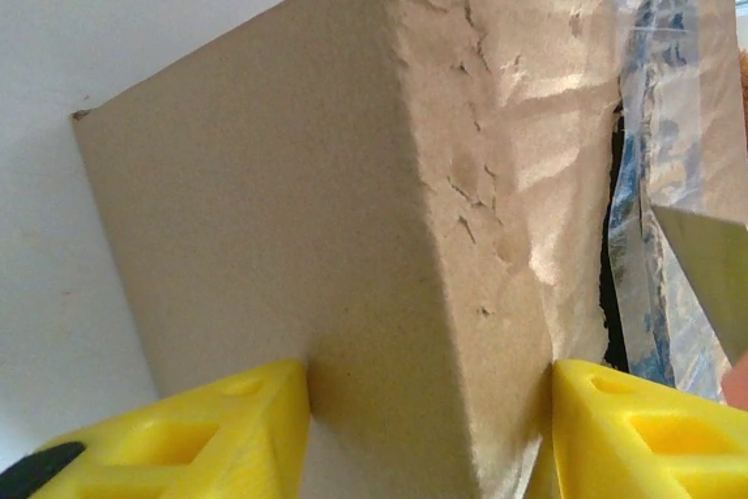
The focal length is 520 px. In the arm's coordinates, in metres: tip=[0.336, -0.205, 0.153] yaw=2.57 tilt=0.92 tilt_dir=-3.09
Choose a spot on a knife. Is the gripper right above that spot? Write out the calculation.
Knife: at (738, 288)
Spot straight below the gripper: (427, 386)
Gap right in the picture ≈ 0.042 m
Gap up in the picture ≈ 0.016 m
Picture right, in the arm's axes = (cos(yaw), sin(yaw)) = (cos(2.57), sin(2.57)) = (-0.841, 0.541)
Picture up, in the arm's axes = (-sin(yaw), cos(yaw)) = (-0.541, -0.841)
Move = gap right × picture right + gap up × picture up = 0.042 × (-0.841, 0.541) + 0.016 × (-0.541, -0.841) = (-0.044, 0.009) m
Goal = tip + move = (0.336, -0.205) + (-0.044, 0.009) = (0.292, -0.196) m
Length of the move = √((-0.044)² + 0.009²) = 0.045 m
Lined up (within 0.02 m)? 0.045 ≥ 0.02, so no
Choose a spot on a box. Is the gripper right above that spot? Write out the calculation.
Box: at (327, 209)
Spot straight below the gripper: (427, 386)
Gap right in the picture ≈ -0.022 m
Gap up in the picture ≈ 0.032 m
Picture right, in the arm's axes = (cos(yaw), sin(yaw)) = (cos(2.57), sin(2.57)) = (-0.841, 0.541)
Picture up, in the arm's axes = (-sin(yaw), cos(yaw)) = (-0.541, -0.841)
Move = gap right × picture right + gap up × picture up = -0.022 × (-0.841, 0.541) + 0.032 × (-0.541, -0.841) = (0.001, -0.039) m
Goal = tip + move = (0.336, -0.205) + (0.001, -0.039) = (0.337, -0.244) m
Length of the move = √(0.001² + (-0.039)²) = 0.039 m
Lined up (within 0.02 m)? 0.039 ≥ 0.02, so no
